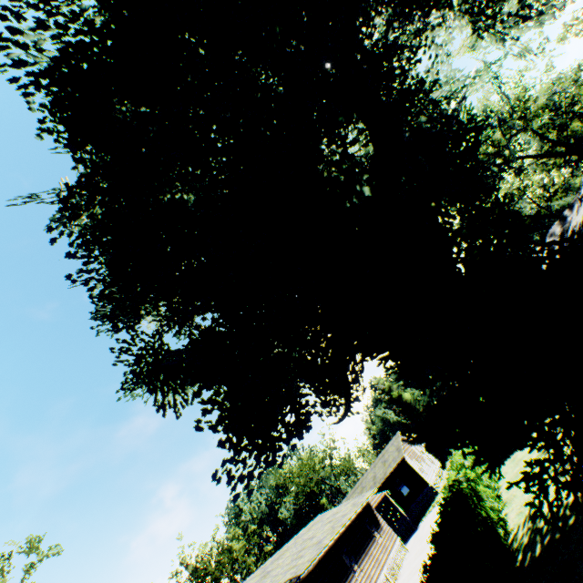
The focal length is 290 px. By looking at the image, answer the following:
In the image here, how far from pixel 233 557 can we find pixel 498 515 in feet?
185

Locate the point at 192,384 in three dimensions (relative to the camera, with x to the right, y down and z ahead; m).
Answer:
(-4.00, 3.78, 11.80)

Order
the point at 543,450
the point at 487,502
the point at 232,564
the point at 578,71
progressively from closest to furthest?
the point at 487,502, the point at 543,450, the point at 578,71, the point at 232,564

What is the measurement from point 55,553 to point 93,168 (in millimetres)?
25797

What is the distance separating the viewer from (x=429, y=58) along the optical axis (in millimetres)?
12555

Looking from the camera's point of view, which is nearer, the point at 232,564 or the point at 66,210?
the point at 66,210

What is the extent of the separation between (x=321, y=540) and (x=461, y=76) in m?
30.7

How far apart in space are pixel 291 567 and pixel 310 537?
5.05 m

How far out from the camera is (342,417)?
532 inches

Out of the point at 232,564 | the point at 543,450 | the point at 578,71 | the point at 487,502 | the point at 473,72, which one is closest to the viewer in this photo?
the point at 487,502

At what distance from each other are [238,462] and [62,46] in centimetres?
1762

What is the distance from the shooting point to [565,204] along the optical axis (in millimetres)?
70125

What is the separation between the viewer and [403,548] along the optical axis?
77.8 ft

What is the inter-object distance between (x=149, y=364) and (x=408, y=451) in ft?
110

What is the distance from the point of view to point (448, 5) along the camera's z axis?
35.7ft

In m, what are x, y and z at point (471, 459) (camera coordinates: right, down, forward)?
(10.66, 9.95, 17.27)

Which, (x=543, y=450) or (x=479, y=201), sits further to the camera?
(x=479, y=201)

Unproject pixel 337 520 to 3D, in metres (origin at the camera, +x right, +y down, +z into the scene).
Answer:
(3.47, 17.30, 22.02)

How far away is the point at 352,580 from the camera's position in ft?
59.1

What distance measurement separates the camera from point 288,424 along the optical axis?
13.3 metres

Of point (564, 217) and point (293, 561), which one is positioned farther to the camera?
point (564, 217)

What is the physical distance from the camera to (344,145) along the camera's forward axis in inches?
433

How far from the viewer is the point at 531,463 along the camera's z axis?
7.79m
